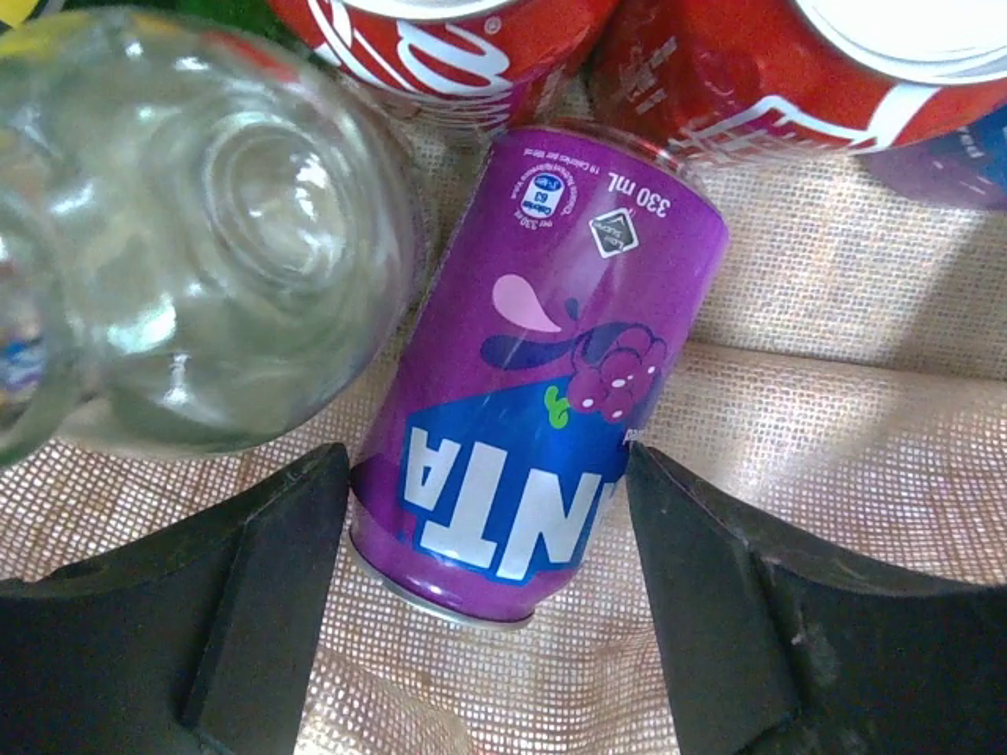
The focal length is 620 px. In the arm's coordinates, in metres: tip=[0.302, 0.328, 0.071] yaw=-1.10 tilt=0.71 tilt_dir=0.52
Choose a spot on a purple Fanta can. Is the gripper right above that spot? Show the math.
Purple Fanta can: at (537, 362)
Where the gripper would land: (486, 458)
Offset right in the picture ≈ 0.012 m
Offset up in the picture ≈ 0.025 m
Picture right, in the arm's axes = (cos(yaw), sin(yaw)) = (cos(-1.10), sin(-1.10)) = (0.454, -0.891)
Picture up, in the arm's axes = (-sin(yaw), cos(yaw)) = (0.891, 0.454)
Move = offset right × picture right + offset up × picture up = 0.012 × (0.454, -0.891) + 0.025 × (0.891, 0.454) = (0.028, 0.001) m
Target = tip + move = (0.302, 0.328) + (0.028, 0.001) = (0.330, 0.329) m
Distance to move = √(0.028² + 0.001²) = 0.028 m
Lined up (within 0.02 m)? 0.028 ≥ 0.02, so no
